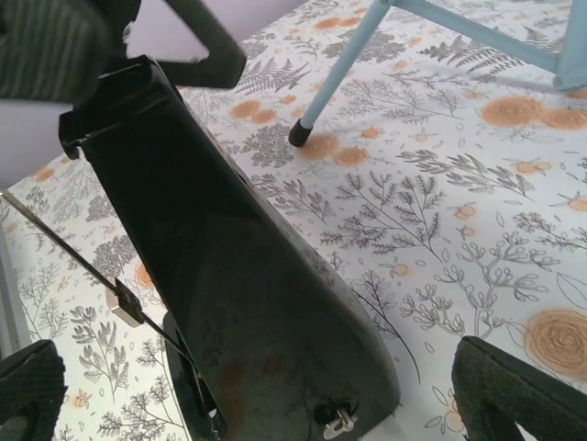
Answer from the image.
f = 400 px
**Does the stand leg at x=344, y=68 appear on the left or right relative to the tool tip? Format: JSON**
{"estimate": "right"}

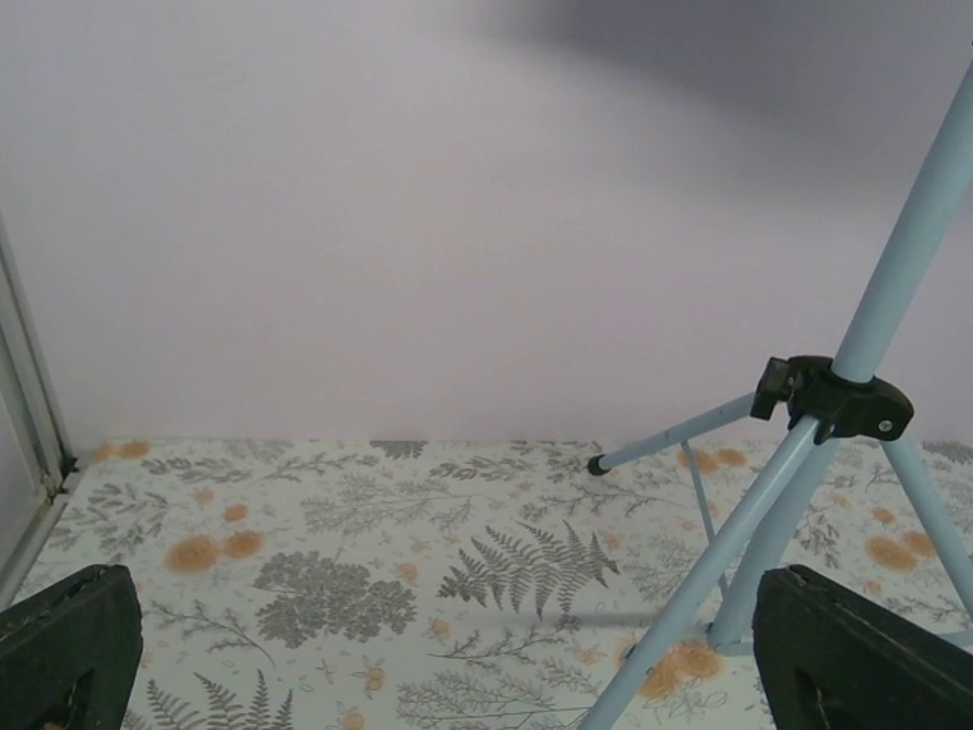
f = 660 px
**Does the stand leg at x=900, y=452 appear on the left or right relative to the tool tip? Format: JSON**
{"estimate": "right"}

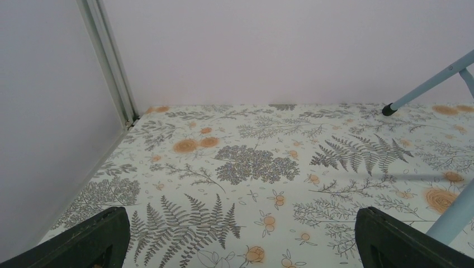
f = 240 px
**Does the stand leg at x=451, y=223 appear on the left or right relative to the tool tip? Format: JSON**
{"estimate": "right"}

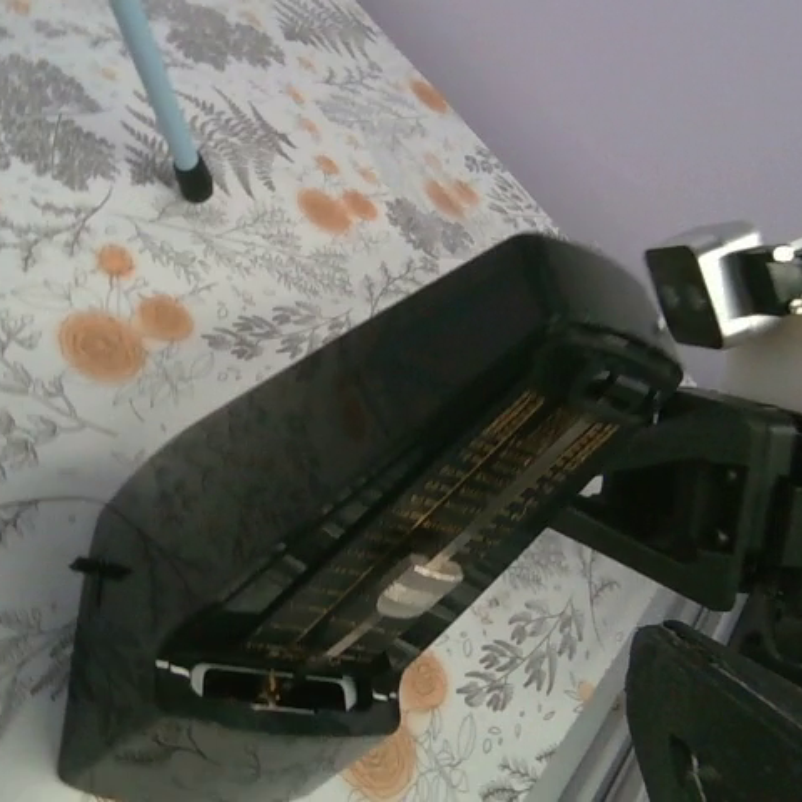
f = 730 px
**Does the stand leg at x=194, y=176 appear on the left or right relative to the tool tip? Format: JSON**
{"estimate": "left"}

